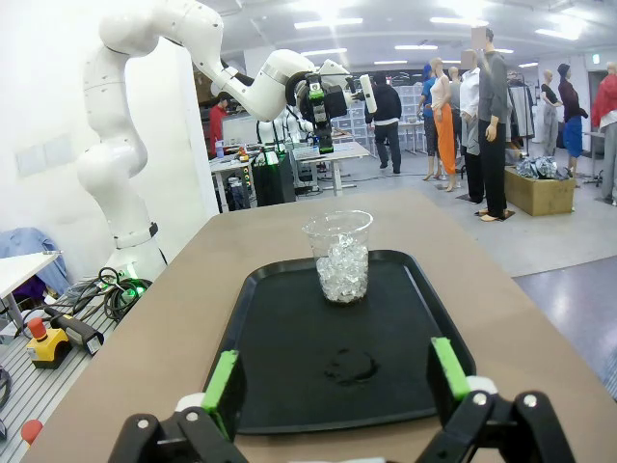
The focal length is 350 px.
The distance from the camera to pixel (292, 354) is 36.3 centimeters.
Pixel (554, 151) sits 427.0 centimeters from the camera.
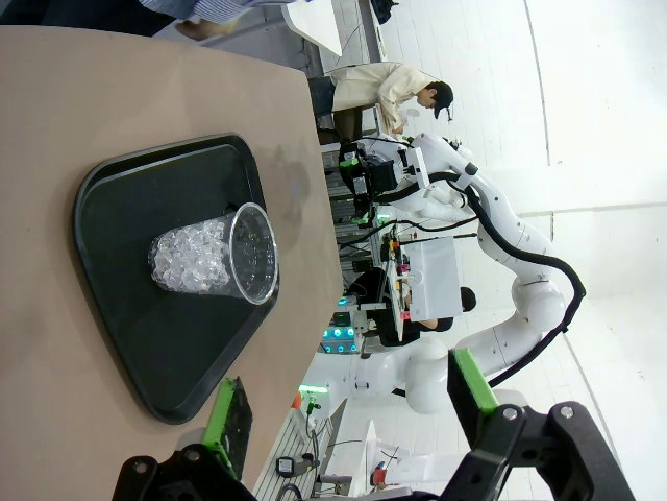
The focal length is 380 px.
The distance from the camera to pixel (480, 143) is 396.2 centimeters.
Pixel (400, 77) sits 218.0 centimeters from the camera.
